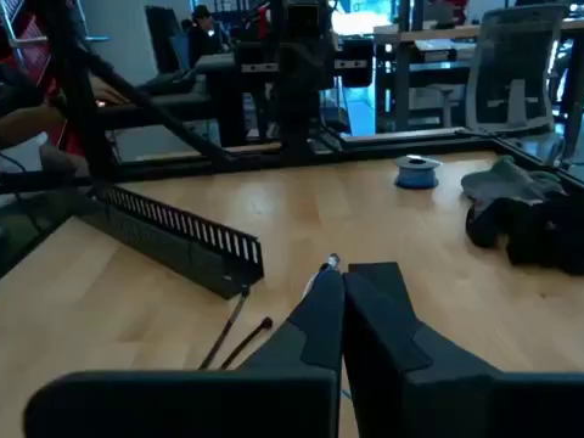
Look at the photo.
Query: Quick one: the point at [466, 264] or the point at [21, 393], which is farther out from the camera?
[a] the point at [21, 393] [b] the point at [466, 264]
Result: [b]
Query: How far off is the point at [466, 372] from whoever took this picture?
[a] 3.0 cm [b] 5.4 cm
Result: [b]
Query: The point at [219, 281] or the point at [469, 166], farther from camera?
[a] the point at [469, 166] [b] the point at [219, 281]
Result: [a]
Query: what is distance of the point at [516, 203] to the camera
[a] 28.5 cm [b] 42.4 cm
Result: [b]
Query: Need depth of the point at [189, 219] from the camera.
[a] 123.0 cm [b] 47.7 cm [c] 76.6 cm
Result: [b]
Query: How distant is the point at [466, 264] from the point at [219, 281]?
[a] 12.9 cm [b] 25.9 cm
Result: [b]
